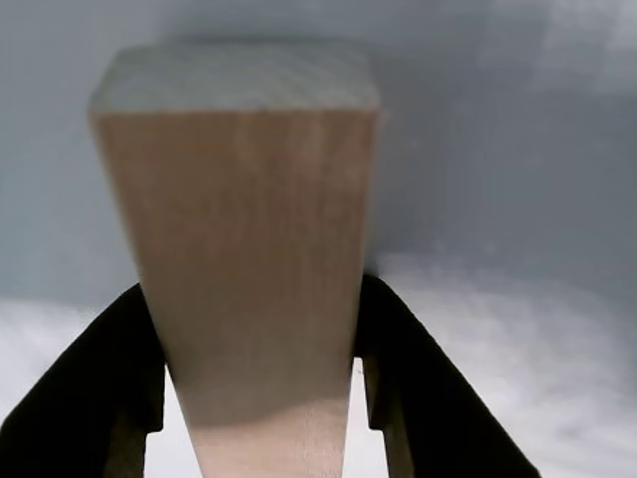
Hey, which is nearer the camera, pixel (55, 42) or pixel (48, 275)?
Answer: Pretty sure it's pixel (55, 42).
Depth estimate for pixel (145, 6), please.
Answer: It's about 4.1 inches away.
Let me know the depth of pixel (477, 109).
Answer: That's 4.2 inches.
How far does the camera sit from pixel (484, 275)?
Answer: Approximately 4.9 inches.
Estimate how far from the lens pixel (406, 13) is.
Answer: Around 3.9 inches.
